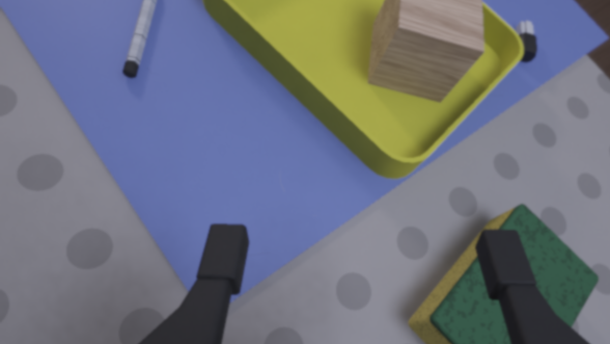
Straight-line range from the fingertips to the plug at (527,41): 294 mm.
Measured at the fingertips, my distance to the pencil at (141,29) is 219 mm.
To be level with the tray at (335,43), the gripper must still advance 210 mm.
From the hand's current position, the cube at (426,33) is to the right.
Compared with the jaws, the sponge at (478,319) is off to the right.
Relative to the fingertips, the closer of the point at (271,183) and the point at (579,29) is the point at (271,183).
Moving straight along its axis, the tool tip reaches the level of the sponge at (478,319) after 29 mm.
